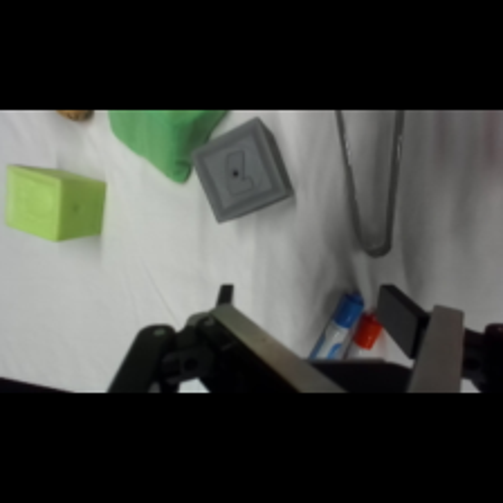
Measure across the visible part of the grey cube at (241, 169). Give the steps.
True size ~ 5.6 cm
Endpoints: (226, 132), (257, 209)
Size in the image = sqrt((257 - 226)**2 + (209 - 132)**2) = 83 px
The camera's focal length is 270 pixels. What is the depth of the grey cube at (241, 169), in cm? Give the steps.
Distance from the camera = focal length * true size / size in the image = 270 * 5.6 / 83 = 18.2 cm
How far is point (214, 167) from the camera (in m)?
0.19
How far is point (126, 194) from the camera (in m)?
0.27
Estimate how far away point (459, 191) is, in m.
0.20
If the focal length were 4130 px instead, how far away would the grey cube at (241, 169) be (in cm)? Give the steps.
Distance from the camera = focal length * true size / size in the image = 4130 * 5.6 / 83 = 278.7 cm
